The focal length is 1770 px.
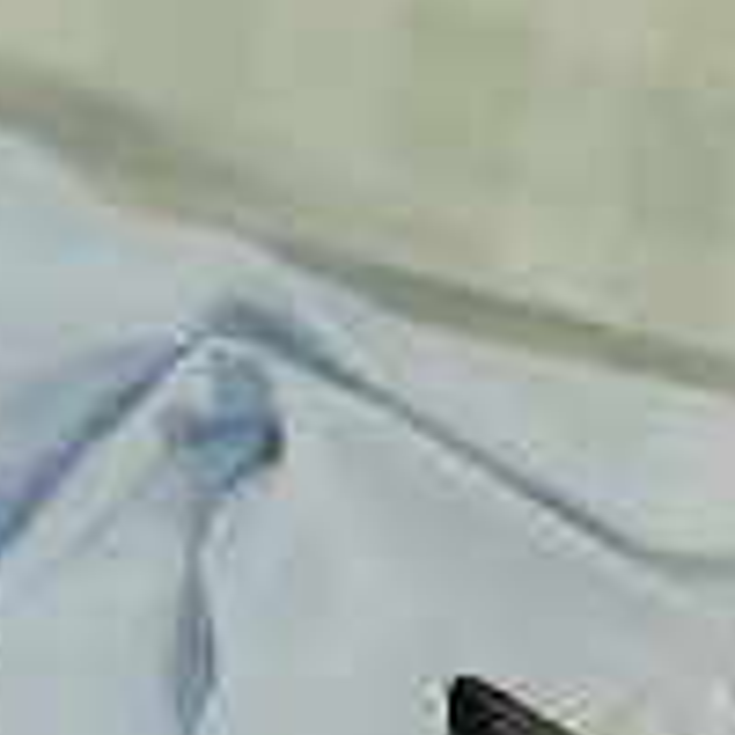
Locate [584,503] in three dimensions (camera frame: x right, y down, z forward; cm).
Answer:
(5.7, 3.6, 47.2)

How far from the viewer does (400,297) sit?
0.430 m

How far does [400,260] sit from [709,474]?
12.3 centimetres

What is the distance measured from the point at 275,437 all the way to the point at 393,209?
61mm

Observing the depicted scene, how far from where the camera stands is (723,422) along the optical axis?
1.629 feet

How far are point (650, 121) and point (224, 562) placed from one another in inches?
6.34

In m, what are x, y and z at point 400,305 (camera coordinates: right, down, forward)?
(0.008, -0.015, 0.430)

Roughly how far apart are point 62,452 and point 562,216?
146 mm

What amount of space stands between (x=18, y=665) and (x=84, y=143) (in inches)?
4.56

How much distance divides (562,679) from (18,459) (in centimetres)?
17.2

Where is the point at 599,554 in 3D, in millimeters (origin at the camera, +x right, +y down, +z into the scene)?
(62, 50, 477)

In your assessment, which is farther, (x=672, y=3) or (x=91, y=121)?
(x=672, y=3)

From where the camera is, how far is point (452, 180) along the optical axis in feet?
1.422

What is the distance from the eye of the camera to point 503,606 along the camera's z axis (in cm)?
46.1

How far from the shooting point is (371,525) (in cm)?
43.5

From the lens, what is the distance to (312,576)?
1.402 ft

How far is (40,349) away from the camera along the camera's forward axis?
0.376 m

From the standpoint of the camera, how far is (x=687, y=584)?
49.7 cm

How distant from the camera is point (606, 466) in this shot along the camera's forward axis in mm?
475
